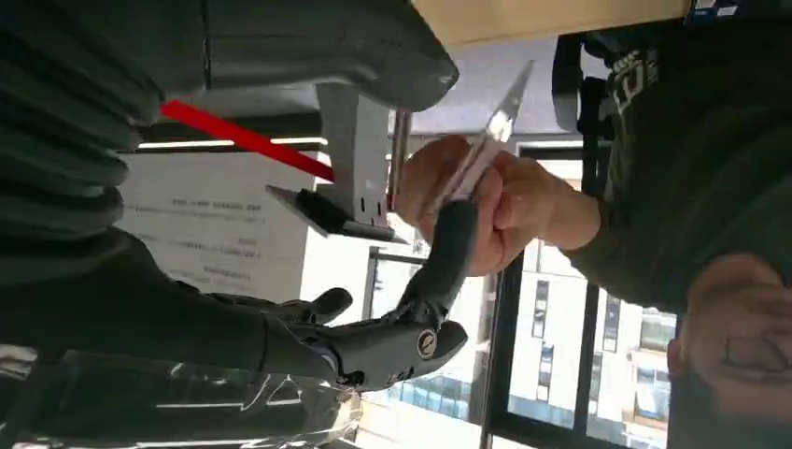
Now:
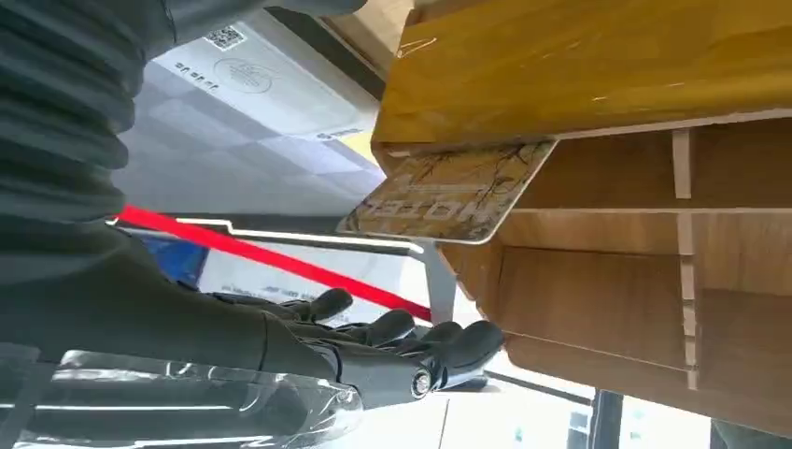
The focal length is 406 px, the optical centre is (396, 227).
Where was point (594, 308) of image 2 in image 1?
out of view
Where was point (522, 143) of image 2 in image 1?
out of view
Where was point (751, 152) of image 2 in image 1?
out of view
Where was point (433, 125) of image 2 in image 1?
out of view
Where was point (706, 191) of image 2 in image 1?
out of view
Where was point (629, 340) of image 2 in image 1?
out of view
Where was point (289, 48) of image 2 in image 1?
out of view
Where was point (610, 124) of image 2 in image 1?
out of view
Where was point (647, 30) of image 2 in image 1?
out of view
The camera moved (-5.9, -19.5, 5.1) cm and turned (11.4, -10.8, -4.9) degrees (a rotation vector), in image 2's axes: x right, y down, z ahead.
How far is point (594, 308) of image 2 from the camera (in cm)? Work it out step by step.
In image 1: out of view, so can't triangulate
Depth by eye ≈ 20.6 cm
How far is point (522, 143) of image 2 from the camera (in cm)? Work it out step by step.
In image 1: out of view, so can't triangulate
Depth by eye ≈ 12.3 cm
